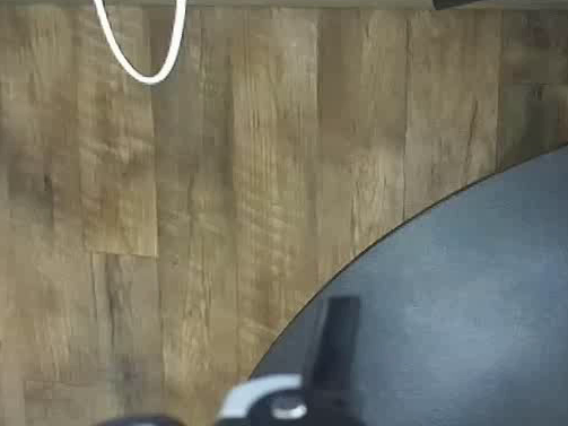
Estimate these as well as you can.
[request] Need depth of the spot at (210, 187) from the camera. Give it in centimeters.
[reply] The spot at (210, 187) has a depth from the camera of 160.1 centimeters.
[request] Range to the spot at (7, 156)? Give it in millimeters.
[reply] The depth of the spot at (7, 156) is 1797 millimeters.
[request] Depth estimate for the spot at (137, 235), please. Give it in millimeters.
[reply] Seen from the camera, the spot at (137, 235) lies at a depth of 1695 millimeters.
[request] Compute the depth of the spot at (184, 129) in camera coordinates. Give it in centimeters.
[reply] Along the camera's viewing axis, the spot at (184, 129) is 160.4 centimeters out.
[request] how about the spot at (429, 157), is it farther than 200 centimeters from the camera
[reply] No
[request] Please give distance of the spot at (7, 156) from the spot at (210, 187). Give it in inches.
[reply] Taking depth into account, the spot at (7, 156) and the spot at (210, 187) are 18.0 inches apart.
